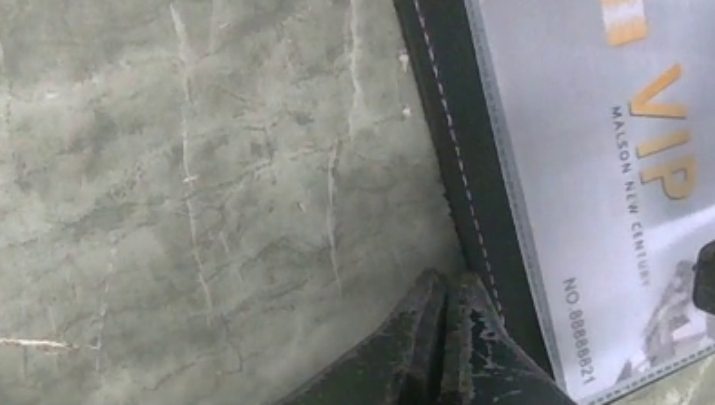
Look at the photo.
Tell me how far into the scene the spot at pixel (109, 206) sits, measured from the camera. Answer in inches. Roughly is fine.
The camera is 5 inches from the spot at pixel (109, 206).
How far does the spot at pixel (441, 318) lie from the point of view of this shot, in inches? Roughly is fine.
5 inches from the camera.
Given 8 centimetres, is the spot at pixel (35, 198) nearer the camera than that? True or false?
false
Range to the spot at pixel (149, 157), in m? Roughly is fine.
Estimated at 0.14 metres.
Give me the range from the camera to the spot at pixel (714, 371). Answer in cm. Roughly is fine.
Depth: 17 centimetres.
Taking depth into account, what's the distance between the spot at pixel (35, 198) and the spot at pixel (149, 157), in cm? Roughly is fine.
2 centimetres or so.
